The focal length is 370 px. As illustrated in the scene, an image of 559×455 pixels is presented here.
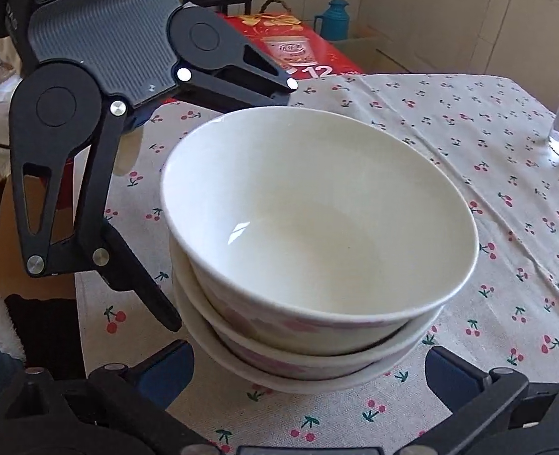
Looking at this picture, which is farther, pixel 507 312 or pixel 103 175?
pixel 507 312

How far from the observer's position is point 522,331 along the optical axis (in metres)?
0.189

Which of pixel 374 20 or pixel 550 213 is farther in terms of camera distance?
pixel 374 20

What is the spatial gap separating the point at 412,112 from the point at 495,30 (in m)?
1.084

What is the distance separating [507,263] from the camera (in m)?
0.225

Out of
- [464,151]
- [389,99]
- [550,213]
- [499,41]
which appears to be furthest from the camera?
[499,41]

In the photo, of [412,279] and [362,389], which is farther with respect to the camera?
[362,389]

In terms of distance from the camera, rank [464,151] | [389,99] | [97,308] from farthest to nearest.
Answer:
[389,99] > [464,151] > [97,308]

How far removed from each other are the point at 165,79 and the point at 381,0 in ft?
5.835

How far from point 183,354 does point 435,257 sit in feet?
0.319

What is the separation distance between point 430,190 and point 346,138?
0.150 feet

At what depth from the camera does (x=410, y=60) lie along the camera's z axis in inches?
58.48

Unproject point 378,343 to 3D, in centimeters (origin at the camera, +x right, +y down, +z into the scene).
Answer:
(3.2, 3.8, 11.4)

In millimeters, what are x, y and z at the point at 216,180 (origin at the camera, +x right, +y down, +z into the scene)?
(-25, -18, 142)

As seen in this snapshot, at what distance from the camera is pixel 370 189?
0.160 metres

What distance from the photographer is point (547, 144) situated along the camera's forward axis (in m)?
0.349

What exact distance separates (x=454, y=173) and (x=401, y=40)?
4.982ft

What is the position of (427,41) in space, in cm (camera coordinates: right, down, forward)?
(60.5, -80.9, 134.9)

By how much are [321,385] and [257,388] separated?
5.0 centimetres

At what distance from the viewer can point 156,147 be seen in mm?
286

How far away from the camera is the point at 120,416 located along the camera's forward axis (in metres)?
0.067

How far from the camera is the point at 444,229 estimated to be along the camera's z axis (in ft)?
0.417

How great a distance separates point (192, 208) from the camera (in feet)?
0.420
